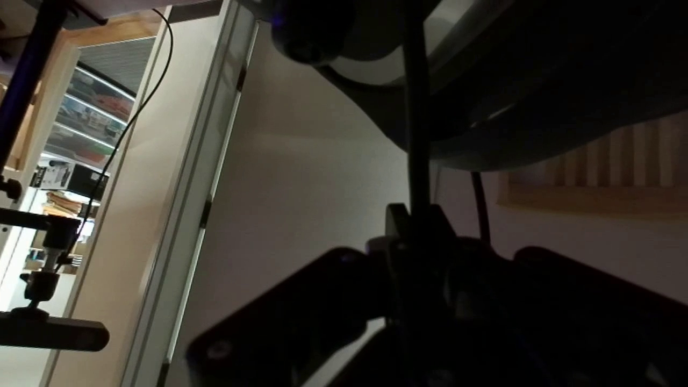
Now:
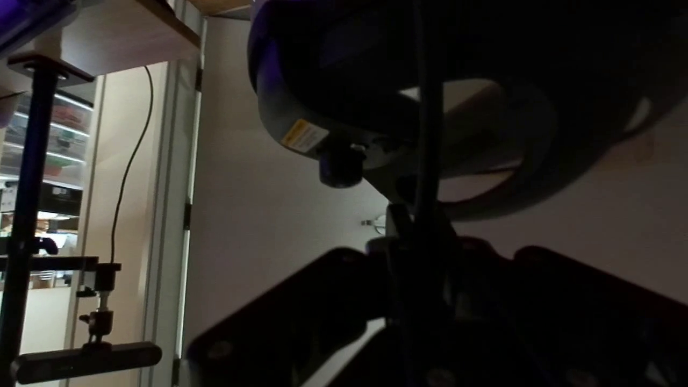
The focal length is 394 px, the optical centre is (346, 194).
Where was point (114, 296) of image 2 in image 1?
[116, 285]
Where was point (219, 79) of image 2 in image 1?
[261, 83]
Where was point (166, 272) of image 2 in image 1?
[172, 268]
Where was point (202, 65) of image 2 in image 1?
[247, 67]
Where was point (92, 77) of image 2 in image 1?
[103, 20]
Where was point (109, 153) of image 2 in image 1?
[142, 140]
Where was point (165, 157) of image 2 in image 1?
[193, 150]
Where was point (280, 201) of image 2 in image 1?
[302, 213]
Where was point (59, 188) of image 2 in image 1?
[97, 174]
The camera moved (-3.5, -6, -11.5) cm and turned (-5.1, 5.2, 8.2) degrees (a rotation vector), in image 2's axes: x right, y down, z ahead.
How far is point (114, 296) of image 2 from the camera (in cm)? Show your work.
In image 1: (116, 285)
Lens distortion: small
With the camera's turn undone = (116, 285) rotated by (5.1, -5.2, -8.2) degrees = (85, 288)
Parallax in x = 85 - 114 = -29 px
Pixels from centre = 85 - 346 = -261 px
Depth = (focal length * move right - pixels from centre * move ahead) / parallax = (394 * (-3.5) - (-261) * (-11.5)) / (-29) = (-1379 - 3001.5) / (-29) = -4380.5 / (-29) = 151.1 cm
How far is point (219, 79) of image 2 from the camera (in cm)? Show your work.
In image 1: (261, 83)
Lens distortion: small
With the camera's turn undone = (261, 83) rotated by (5.1, -5.2, -8.2) degrees = (201, 57)
Parallax in y = 57 - 79 = -22 px
Pixels from centre = 57 - 194 = -137 px
Depth = (focal length * move down - pixels from centre * move ahead) / parallax = (394 * (-6) - (-137) * (-11.5)) / (-22) = (-2364 - 1575.5) / (-22) = -3939.5 / (-22) = 179.1 cm
